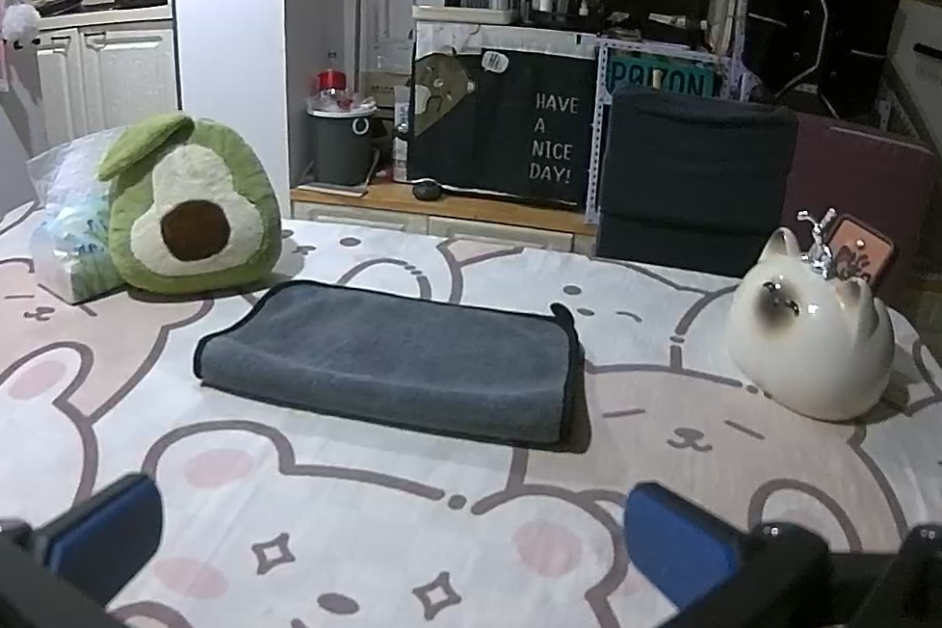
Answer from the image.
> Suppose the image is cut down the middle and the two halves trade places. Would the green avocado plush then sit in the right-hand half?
Yes.
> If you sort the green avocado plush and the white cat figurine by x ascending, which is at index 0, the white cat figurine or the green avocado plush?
The green avocado plush.
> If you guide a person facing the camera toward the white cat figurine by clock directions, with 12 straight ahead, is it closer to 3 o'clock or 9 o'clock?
9 o'clock.
